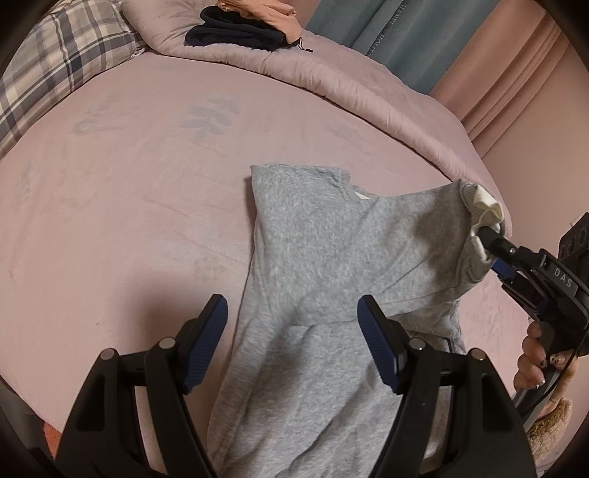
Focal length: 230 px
**Question:** What's the distance to the grey sweatshirt at pixel (x=313, y=257) from the camera position in m? No need to be exact.
**Answer:** approx. 0.24m

**Question:** What's the depth of pixel (x=221, y=222) in this frame in m? No need to be exact.
**Answer:** approx. 0.24m

**Question:** depth from camera for pixel (x=266, y=265)
Use m. No need to be exact.
**Answer:** approx. 0.23m

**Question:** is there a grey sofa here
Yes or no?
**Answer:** no

